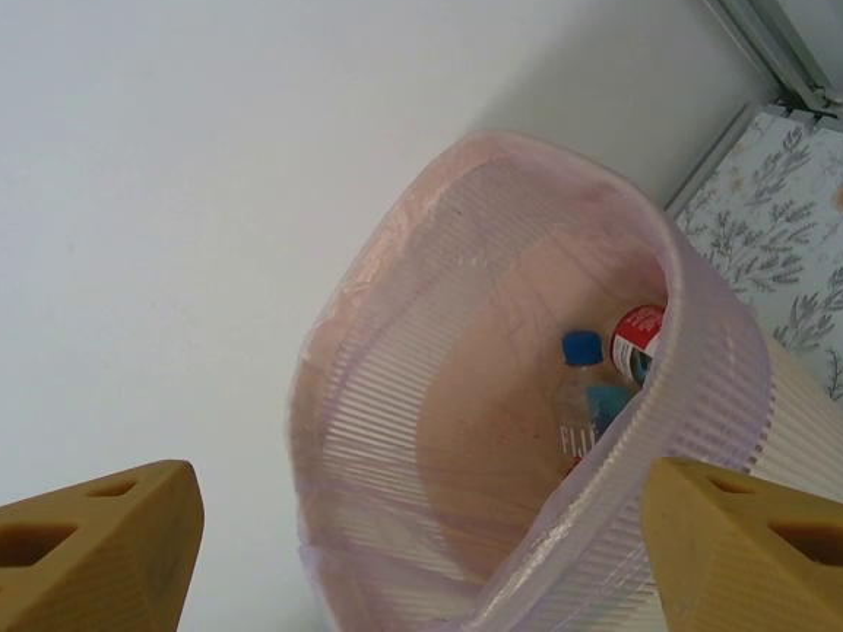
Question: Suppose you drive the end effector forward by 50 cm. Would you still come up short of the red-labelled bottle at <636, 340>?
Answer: no

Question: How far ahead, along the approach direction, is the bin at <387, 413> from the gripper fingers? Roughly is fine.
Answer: 27 cm

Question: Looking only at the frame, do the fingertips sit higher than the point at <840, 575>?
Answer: yes

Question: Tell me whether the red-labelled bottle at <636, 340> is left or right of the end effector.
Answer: right

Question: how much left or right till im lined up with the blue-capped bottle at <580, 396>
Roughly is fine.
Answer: right 13 cm

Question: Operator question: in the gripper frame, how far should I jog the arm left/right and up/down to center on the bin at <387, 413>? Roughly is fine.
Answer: left 2 cm / down 21 cm

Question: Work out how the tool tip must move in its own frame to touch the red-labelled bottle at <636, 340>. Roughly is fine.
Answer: right 16 cm / down 15 cm / forward 28 cm

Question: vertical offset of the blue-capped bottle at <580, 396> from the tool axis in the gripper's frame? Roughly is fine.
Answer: down 21 cm

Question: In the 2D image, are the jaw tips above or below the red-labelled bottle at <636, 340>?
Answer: below

